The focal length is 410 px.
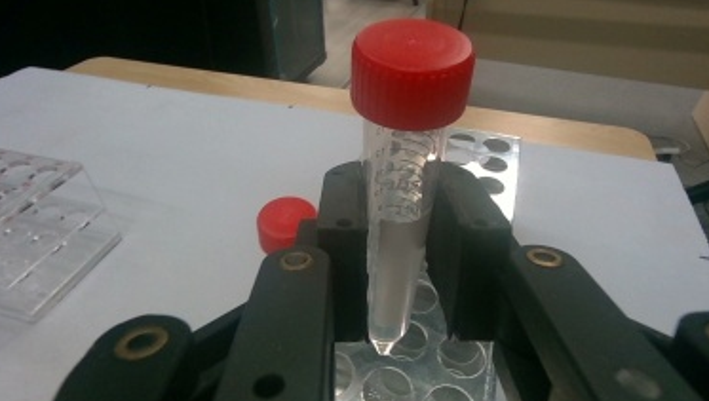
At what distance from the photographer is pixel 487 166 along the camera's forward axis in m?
0.262

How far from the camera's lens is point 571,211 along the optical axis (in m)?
0.341

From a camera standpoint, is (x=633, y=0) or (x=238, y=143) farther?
(x=633, y=0)

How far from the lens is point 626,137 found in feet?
1.509

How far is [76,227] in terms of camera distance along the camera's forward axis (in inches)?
11.37

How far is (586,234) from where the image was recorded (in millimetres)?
320

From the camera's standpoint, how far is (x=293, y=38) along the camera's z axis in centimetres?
181.1

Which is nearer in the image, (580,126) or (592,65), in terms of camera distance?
(580,126)

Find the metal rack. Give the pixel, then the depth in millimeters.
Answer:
[411, 394], 153 millimeters

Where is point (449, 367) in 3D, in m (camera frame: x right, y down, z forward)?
(0.037, 0.066, 0.161)

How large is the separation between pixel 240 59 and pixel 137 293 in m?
1.426

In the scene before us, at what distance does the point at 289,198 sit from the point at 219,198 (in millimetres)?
232

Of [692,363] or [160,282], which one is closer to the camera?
[692,363]

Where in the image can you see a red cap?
(411,73)

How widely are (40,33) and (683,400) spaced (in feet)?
4.304

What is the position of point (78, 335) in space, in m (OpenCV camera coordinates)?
(-0.172, 0.084, 0.261)

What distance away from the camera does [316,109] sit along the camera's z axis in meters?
0.522

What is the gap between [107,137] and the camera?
44.1 centimetres

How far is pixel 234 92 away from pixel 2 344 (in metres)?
0.390
